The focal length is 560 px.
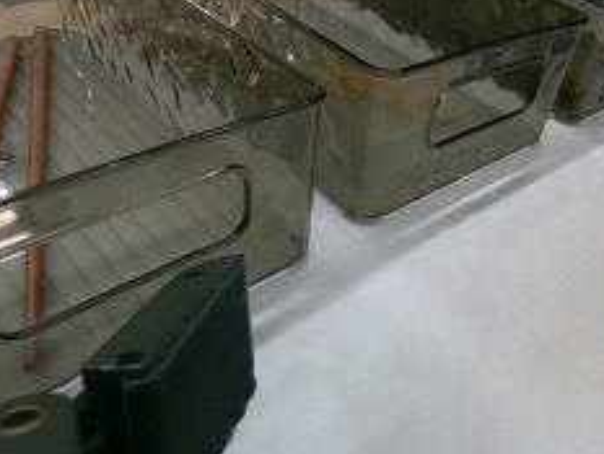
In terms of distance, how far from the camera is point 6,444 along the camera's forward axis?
0.207ft

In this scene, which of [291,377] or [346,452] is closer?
[346,452]

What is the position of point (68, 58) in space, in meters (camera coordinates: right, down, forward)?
(-0.134, -0.099, 0.362)

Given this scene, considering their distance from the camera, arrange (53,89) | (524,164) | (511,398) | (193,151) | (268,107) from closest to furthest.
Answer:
(193,151) < (511,398) < (268,107) < (524,164) < (53,89)

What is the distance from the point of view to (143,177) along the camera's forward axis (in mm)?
165

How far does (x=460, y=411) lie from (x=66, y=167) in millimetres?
207

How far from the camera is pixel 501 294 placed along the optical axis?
232 millimetres

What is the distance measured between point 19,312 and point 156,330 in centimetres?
15.6

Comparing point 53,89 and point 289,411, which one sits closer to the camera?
point 289,411

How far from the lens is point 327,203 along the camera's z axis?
0.893 ft

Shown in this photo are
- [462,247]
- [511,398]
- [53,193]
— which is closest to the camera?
[53,193]

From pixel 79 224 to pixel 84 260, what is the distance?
0.260ft

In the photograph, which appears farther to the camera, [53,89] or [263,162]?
[53,89]

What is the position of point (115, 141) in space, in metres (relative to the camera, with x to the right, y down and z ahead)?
(-0.090, -0.042, 0.300)

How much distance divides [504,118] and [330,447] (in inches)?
7.52

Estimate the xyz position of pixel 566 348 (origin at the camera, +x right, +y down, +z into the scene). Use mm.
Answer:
(106, 49, 209)

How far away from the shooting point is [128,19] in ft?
0.99

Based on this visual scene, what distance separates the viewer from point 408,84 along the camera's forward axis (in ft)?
0.72

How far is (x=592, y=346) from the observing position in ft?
0.69

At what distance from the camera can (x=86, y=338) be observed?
0.612ft

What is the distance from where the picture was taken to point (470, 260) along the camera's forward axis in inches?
9.72

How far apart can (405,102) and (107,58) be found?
7.69 inches

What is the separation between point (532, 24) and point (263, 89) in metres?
0.18
